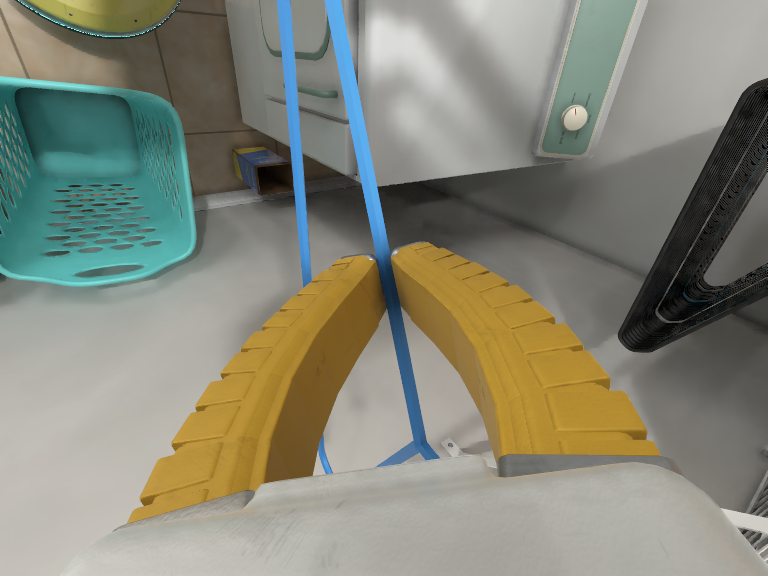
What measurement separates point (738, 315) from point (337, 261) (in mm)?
1188

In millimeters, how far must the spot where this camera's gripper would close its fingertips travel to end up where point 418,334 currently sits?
636

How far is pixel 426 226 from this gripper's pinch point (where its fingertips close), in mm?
1163

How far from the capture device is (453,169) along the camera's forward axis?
33.63 inches

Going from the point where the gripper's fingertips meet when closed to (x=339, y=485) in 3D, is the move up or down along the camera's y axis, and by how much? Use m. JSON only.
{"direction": "down", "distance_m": 0.034}

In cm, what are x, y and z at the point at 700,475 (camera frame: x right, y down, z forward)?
(47.9, 28.4, 54.6)

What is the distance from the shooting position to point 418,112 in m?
0.730

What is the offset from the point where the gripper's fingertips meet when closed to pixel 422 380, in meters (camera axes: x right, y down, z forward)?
(0.070, 0.178, 0.511)

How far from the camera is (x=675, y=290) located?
0.732 meters

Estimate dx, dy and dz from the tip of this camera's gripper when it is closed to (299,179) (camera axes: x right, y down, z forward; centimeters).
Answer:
(-5.5, -6.3, 5.6)

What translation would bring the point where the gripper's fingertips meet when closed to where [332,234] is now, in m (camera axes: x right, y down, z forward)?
(-0.174, -0.174, 1.036)

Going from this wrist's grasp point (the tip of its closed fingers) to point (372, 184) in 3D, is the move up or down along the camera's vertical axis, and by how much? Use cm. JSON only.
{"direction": "up", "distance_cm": 4.0}

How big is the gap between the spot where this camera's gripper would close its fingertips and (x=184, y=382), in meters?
0.624

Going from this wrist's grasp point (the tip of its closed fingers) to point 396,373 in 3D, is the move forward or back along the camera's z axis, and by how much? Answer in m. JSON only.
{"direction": "forward", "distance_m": 0.522}

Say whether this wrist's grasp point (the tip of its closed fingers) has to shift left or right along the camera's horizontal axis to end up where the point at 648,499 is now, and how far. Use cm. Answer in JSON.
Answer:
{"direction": "right", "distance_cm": 2.7}

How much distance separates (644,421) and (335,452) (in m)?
0.531

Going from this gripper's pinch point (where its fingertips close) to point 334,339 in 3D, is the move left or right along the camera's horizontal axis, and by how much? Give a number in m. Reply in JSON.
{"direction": "left", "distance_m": 0.019}

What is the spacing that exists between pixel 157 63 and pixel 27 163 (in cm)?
48.4

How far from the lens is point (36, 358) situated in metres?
0.678

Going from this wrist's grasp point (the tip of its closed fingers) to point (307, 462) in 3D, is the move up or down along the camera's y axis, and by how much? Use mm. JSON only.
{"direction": "down", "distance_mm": 50}
